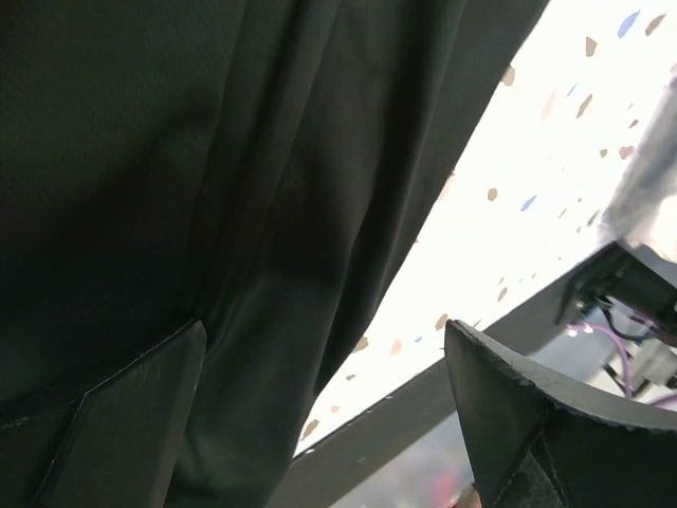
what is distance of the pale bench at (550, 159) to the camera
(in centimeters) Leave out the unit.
24.3

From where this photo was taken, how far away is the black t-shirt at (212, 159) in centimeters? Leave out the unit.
11.6

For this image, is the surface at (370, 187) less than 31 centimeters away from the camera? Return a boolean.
true

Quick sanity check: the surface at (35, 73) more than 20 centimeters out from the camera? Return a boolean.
false

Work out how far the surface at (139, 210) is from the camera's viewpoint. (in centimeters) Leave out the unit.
10.9

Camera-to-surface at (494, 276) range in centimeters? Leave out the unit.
29.2

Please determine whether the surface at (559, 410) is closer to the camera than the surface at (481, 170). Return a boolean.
true

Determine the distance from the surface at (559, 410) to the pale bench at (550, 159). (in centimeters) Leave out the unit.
21.0

